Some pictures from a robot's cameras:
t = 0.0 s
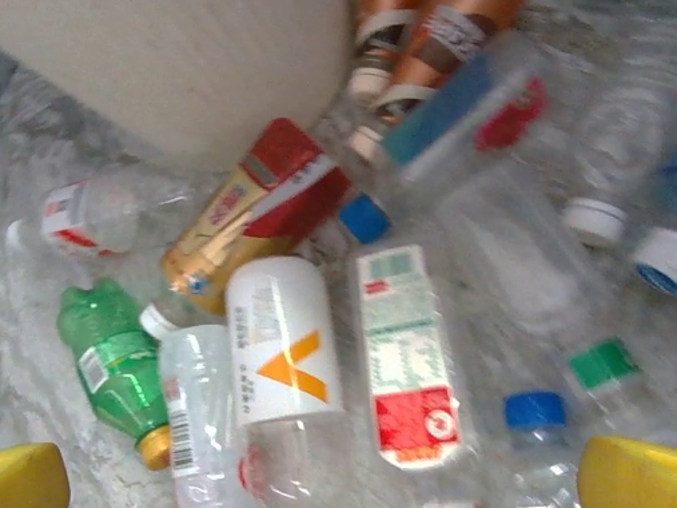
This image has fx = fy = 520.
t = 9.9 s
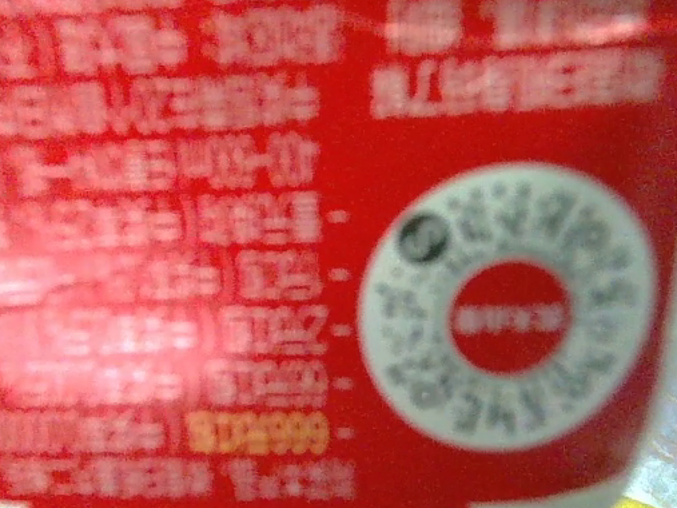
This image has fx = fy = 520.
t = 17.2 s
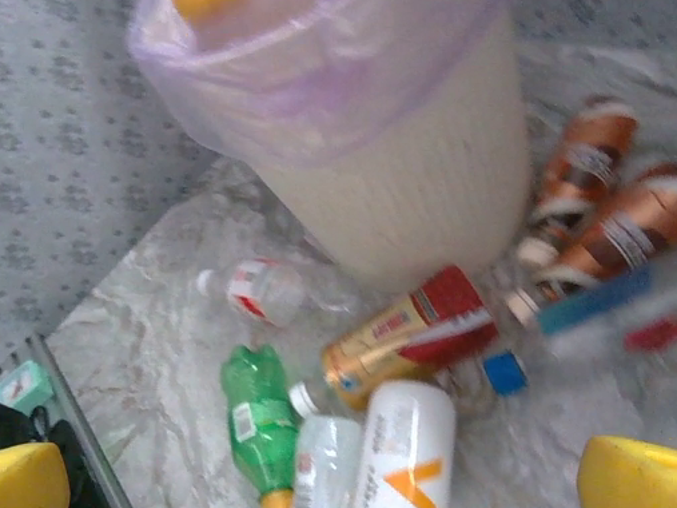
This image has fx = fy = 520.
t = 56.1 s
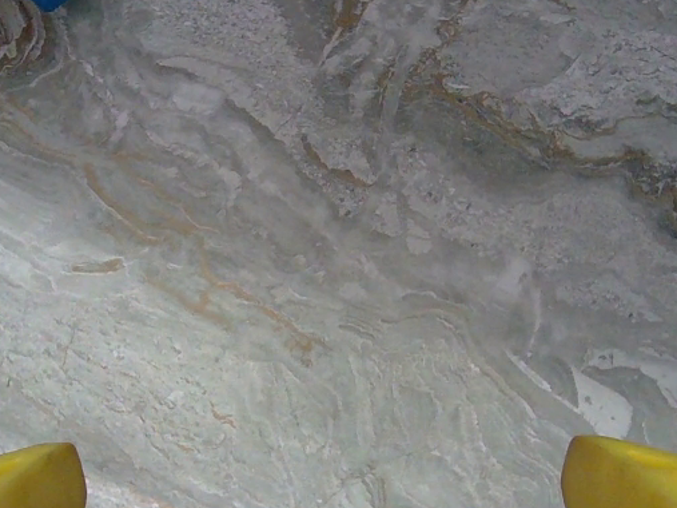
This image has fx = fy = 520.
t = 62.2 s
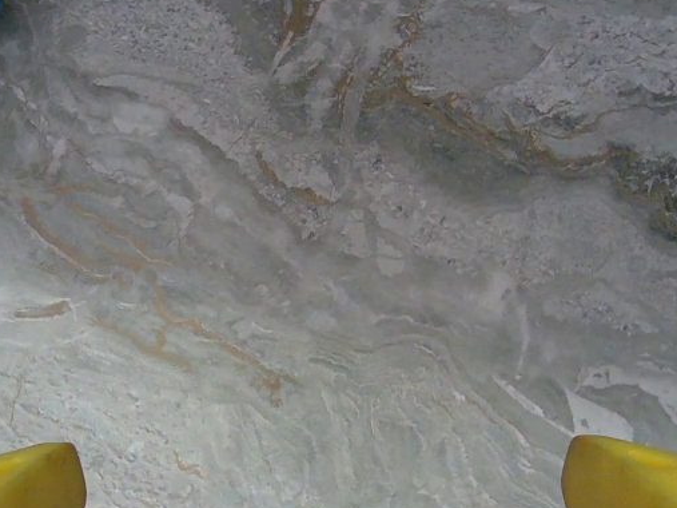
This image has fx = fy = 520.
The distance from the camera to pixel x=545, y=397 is 21.4 cm.
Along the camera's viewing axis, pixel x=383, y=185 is 22.4 cm out.
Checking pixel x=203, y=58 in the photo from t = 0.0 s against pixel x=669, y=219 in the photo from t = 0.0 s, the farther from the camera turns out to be pixel x=203, y=58 in the photo from t = 0.0 s.
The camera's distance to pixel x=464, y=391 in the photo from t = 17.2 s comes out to 43.7 cm.
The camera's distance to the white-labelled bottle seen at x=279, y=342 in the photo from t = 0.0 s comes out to 30.3 cm.
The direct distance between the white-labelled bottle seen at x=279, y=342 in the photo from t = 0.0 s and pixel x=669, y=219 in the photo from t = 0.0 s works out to 21.8 cm.
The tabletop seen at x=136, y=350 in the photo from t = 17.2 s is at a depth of 64.7 cm.
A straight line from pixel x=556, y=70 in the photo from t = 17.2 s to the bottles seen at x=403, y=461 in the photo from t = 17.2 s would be 48.1 cm long.
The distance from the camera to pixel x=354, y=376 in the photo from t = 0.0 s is 34.7 cm.
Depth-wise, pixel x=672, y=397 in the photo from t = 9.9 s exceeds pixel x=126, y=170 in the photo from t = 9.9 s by 21.4 cm.
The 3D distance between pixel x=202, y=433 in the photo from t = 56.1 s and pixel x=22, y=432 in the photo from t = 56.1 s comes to 8.3 cm.
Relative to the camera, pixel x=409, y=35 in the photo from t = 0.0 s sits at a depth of 36.7 cm.
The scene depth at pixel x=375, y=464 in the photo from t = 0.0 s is 32.3 cm.
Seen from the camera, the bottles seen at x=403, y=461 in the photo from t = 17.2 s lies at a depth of 35.6 cm.
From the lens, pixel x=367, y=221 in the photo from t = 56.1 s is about 24.2 cm away.
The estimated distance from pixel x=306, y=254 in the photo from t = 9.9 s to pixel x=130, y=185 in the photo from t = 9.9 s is 1.8 cm.
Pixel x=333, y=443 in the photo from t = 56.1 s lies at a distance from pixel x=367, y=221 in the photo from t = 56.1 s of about 10.1 cm.
